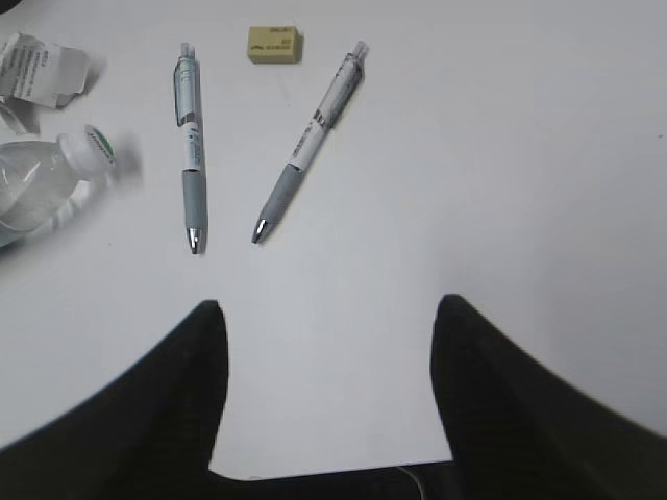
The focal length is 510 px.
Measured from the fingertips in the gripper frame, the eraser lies 3.3 cm to the left, 4.5 cm up and 25.6 cm forward.
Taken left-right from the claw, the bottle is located 17.3 cm to the left.
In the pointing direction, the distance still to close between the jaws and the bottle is 20.6 cm.
